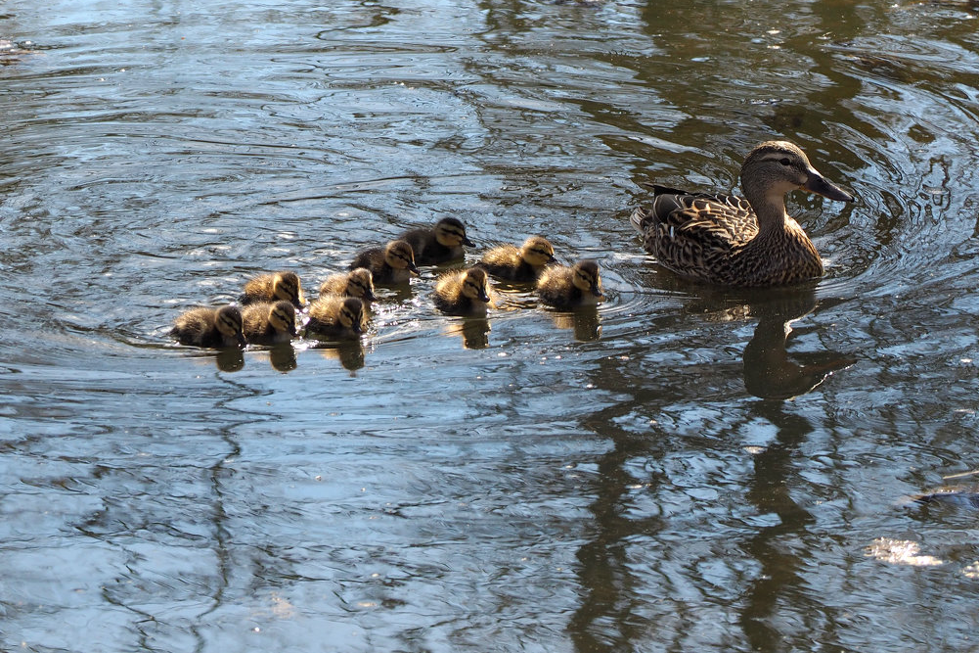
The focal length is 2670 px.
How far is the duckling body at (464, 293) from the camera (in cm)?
1062.5
